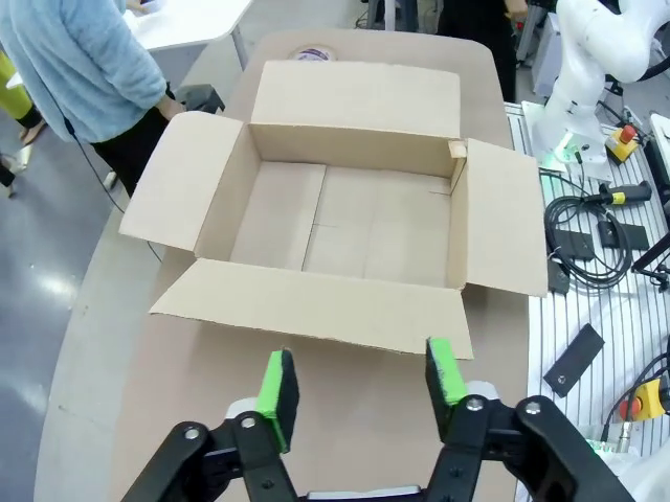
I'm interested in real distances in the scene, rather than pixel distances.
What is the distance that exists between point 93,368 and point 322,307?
4.958ft

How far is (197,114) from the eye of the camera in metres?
0.57

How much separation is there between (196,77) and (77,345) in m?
1.81

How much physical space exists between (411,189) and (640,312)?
0.59m

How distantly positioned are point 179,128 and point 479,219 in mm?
477

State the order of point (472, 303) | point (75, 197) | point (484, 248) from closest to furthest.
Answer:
point (484, 248), point (472, 303), point (75, 197)

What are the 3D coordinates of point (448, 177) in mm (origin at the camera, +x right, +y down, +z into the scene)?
(199, -137, 628)

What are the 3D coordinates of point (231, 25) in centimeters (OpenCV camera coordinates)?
(-30.9, -69.9, 97.5)

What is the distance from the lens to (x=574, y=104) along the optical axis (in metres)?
0.68

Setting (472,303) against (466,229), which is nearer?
(466,229)

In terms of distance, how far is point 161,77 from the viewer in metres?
0.89

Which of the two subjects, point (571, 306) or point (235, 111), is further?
point (235, 111)

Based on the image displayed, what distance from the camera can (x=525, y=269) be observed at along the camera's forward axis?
1.475 feet

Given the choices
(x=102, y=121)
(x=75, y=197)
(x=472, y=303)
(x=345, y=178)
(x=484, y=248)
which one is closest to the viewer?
(x=484, y=248)

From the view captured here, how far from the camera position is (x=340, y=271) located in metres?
0.57

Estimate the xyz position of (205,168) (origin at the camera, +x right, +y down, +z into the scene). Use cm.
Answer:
(-19.1, -13.0, 53.5)

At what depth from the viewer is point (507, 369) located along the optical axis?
488mm

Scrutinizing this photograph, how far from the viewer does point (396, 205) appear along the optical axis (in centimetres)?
61.4

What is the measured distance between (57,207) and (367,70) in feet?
6.93

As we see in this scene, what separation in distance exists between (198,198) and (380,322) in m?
0.31

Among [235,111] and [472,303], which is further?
[235,111]

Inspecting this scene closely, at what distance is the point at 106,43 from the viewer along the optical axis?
680mm

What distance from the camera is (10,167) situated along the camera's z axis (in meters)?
2.01
